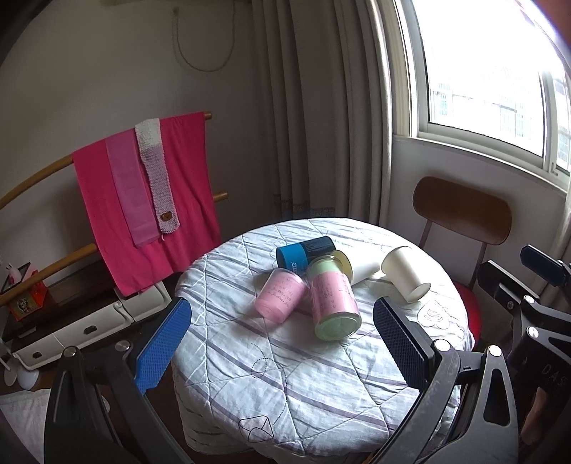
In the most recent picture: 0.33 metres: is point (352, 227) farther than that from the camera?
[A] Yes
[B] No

[A] Yes

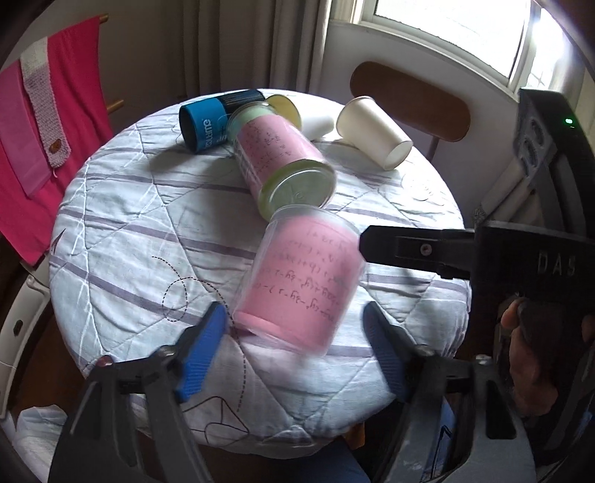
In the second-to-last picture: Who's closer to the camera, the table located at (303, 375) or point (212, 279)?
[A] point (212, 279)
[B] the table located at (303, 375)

[B] the table located at (303, 375)

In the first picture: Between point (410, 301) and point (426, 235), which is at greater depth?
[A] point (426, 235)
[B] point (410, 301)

[A] point (426, 235)

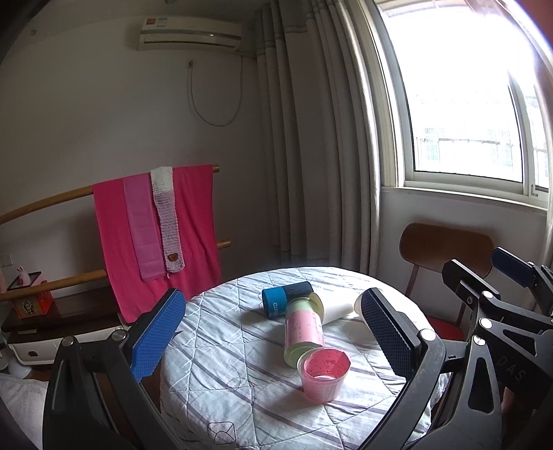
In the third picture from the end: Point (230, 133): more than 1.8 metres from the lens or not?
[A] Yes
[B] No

[B] No

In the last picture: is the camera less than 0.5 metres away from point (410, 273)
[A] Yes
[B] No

[B] No

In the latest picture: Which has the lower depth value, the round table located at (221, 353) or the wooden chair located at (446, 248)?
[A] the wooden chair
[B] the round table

[B] the round table

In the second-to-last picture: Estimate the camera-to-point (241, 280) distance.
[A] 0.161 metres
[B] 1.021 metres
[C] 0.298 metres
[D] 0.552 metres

[A] 0.161 metres

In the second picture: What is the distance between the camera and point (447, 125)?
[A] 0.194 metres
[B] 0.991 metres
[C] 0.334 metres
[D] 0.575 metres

[D] 0.575 metres

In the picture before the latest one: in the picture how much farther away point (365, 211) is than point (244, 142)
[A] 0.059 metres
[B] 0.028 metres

[B] 0.028 metres

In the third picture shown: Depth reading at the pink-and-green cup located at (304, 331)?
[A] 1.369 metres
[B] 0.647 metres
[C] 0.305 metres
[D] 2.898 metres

[C] 0.305 metres

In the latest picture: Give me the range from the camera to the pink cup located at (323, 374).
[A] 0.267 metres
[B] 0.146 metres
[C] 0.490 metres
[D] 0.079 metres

[A] 0.267 metres

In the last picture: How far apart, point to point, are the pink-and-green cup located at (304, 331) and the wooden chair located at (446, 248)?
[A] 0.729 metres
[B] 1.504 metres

[A] 0.729 metres

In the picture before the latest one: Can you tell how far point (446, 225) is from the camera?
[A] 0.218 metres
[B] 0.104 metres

[A] 0.218 metres

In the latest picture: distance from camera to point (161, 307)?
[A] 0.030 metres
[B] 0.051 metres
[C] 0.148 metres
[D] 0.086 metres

[D] 0.086 metres

